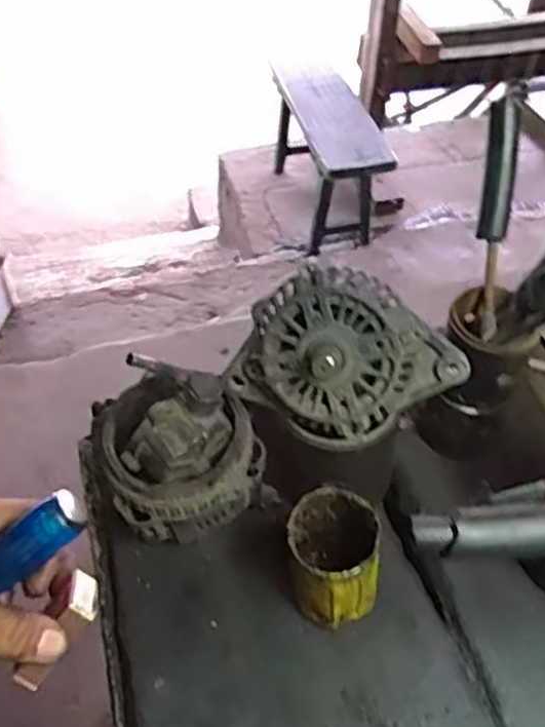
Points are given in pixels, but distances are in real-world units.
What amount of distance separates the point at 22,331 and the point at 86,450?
1828 millimetres

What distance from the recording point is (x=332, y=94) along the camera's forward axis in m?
2.63

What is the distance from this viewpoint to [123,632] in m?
0.65

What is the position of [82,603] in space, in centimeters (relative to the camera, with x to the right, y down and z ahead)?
(-10.4, 13.2, 40.6)

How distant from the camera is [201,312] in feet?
8.54

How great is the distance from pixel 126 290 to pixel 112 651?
7.004 ft

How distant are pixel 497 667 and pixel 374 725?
4.72 inches

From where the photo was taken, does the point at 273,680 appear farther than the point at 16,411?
No

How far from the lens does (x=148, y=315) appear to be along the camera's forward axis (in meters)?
2.60

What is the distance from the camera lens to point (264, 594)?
0.68m

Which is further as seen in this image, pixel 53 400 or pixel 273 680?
pixel 53 400

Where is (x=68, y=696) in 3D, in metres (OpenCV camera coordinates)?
(-0.377, 0.614, 1.369)

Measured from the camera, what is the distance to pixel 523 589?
2.242 ft

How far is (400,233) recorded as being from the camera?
112.86 inches

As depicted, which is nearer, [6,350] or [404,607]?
[404,607]

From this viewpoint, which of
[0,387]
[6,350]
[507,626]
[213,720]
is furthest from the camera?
[6,350]

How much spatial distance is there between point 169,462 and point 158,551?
0.470 feet

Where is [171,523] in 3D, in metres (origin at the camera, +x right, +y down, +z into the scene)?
(-0.089, 0.141, 0.648)

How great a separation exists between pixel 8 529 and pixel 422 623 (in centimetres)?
40.0

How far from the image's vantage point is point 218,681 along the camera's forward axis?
62.0 centimetres

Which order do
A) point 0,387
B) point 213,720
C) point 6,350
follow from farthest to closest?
point 6,350 > point 0,387 > point 213,720

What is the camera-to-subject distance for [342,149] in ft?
7.44

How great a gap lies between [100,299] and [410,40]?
4.818ft
